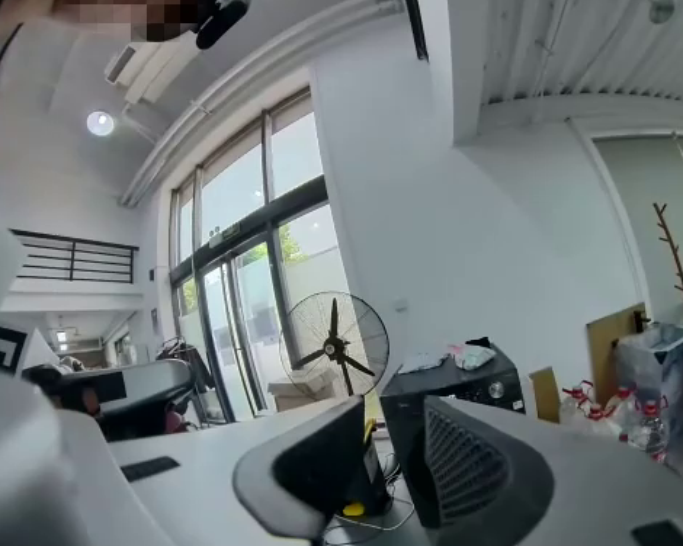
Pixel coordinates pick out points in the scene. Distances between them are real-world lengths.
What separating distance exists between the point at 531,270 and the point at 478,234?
49.6cm

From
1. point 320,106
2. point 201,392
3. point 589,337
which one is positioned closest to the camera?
point 589,337

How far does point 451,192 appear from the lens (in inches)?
61.88

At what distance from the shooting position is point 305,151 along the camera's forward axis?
2.734 metres

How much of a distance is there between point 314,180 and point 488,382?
8.330ft

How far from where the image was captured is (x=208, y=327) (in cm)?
333.4

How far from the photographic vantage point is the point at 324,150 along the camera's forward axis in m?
2.145

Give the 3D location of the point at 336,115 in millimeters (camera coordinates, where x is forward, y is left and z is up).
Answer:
(2138, 118, 1678)

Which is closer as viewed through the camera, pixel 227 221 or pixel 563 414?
pixel 563 414

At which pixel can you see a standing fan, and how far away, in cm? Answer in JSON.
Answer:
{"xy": [334, 343], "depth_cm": 153.5}

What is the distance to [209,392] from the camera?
3.403m

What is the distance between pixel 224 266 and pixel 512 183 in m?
3.599

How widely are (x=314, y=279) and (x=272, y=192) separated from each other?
1346 mm

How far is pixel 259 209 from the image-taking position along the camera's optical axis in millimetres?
2871

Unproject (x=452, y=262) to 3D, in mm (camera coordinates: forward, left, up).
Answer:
(1528, -838, 96)

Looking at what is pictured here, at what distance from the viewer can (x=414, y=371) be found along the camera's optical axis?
3.618 ft

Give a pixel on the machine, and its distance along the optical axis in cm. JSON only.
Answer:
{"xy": [465, 382], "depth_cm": 70.9}

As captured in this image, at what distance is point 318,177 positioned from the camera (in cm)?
249.2

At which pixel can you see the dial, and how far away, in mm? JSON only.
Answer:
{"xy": [494, 388], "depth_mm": 652}

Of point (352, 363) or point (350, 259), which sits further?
point (350, 259)
